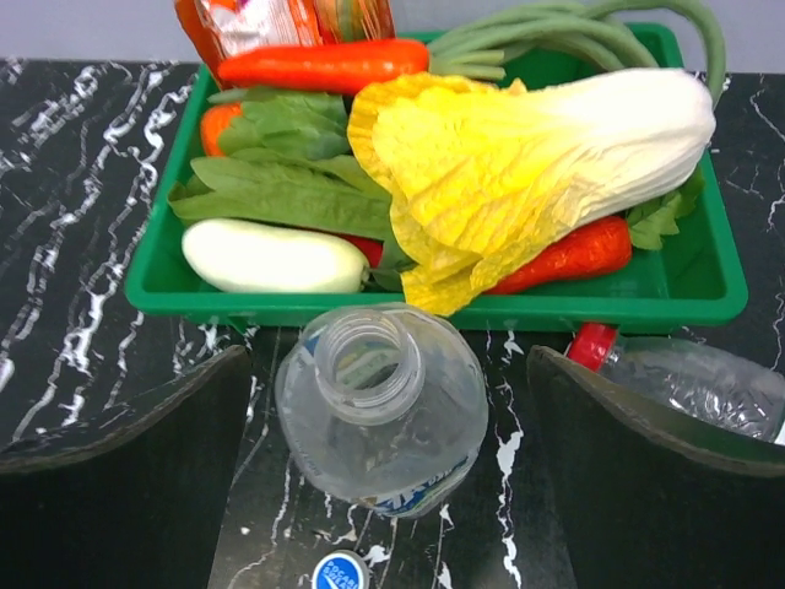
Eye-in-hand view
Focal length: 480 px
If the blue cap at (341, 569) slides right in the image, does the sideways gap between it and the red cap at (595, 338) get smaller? yes
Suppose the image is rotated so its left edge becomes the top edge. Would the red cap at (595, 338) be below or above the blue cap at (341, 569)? below
